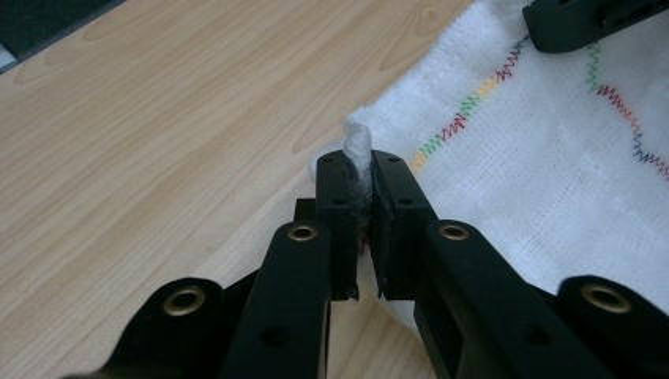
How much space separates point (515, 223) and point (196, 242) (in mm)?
132

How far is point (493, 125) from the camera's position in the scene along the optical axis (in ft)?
0.396

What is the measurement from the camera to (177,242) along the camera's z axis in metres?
0.156

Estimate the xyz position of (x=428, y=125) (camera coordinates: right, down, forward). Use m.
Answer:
(0.031, -0.021, 0.112)

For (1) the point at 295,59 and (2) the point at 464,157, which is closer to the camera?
(2) the point at 464,157

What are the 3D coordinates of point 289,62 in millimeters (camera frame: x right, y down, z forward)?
(-28, -78, 210)

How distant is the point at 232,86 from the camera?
20.1 centimetres

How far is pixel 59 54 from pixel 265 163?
6.52 inches

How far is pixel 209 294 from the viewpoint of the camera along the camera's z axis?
2.43 inches

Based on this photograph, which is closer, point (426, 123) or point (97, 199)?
point (426, 123)

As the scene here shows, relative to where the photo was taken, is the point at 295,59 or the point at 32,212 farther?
the point at 295,59

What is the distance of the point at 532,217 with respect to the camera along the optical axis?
123mm

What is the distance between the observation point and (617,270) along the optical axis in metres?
0.135

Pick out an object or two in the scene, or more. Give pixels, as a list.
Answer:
- towel [553,158]

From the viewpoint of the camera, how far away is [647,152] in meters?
0.157

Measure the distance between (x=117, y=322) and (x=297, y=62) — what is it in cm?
16.4

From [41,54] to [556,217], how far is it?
0.991 feet

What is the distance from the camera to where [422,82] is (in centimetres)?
11.4
